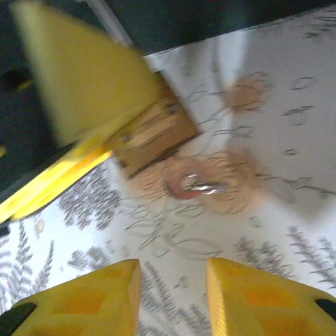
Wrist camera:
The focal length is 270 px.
(1) how far is the small silvery key seen at (202, 186) off the gripper centerline, left or right?
Solution: 0.5 inches right
(2) Is the brass padlock seen at (154, 134) left or right of the gripper, and by how much?
Solution: 0.2 inches left
(3) What's the approach-axis offset to the brass padlock seen at (154, 134) from the fingertips?
Solution: 0.6 inches
(4) Does the TCP fall short of the small silvery key seen at (202, 186) after 0.7 inches along its heading? Return a boolean.
Solution: true
